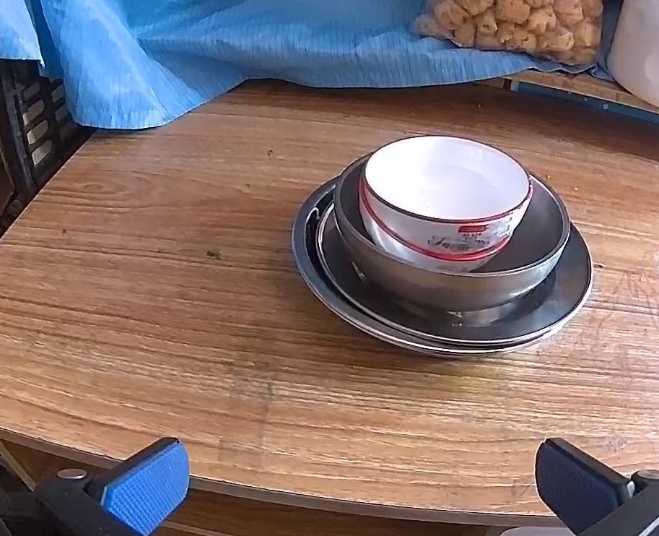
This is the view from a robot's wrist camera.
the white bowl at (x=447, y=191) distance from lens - 27.0 centimeters
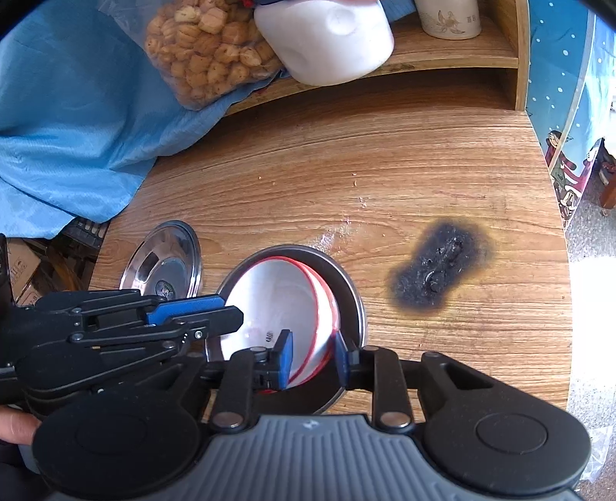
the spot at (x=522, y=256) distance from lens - 17.2 centimeters
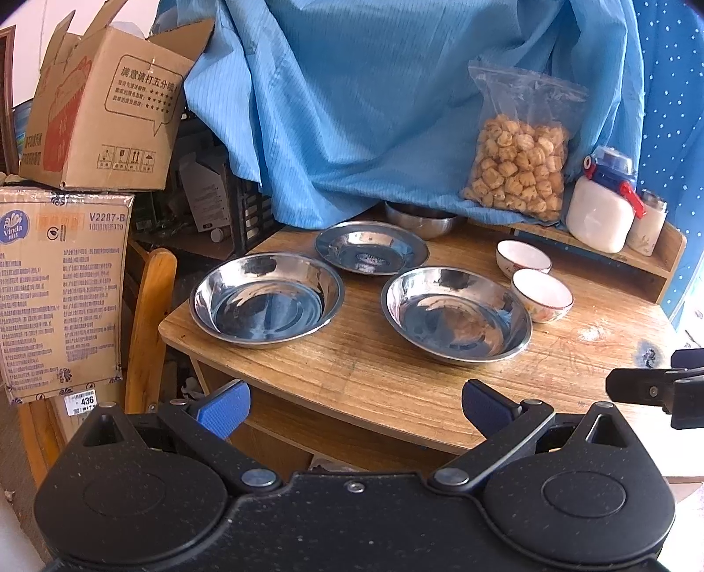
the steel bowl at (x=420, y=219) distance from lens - 49.2 centimeters
